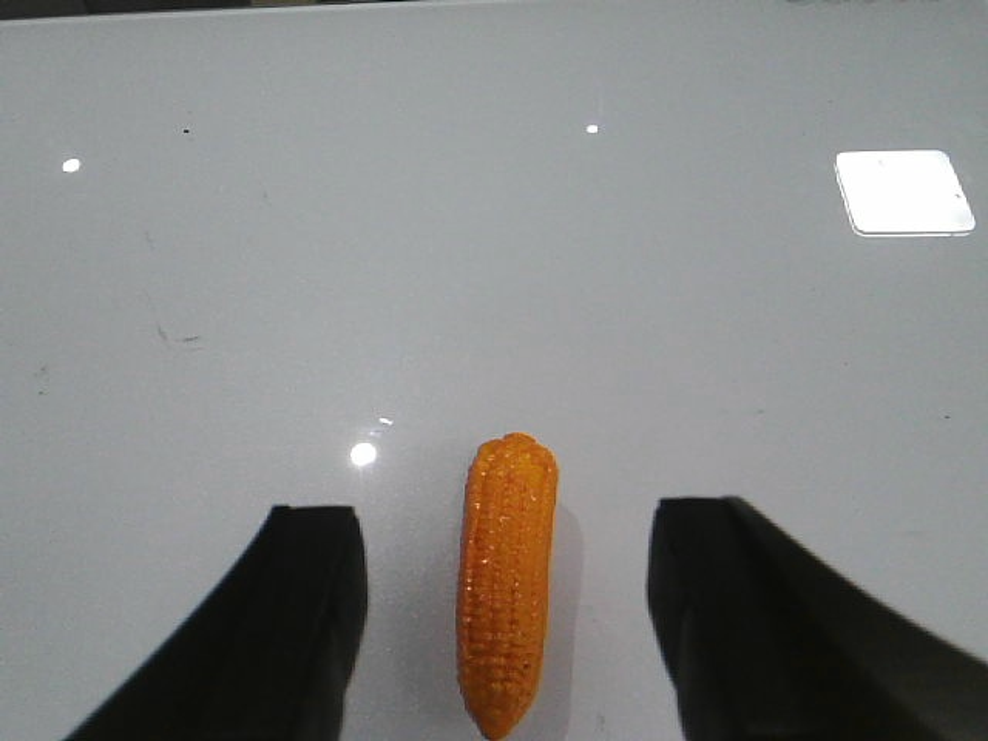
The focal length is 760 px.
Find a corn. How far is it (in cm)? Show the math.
Pixel: (502, 601)
Edges: (458, 583), (547, 589)
Span in the image = √((547 - 458)² + (589 - 583)²) = 89 px
True span ≈ 4.0 cm
Distance from the camera = focal length · true span / span in the image = 760 · 4.0 / 89 = 34.2 cm
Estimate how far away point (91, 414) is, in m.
0.453
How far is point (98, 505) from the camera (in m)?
0.415
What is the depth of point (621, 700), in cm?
34.1
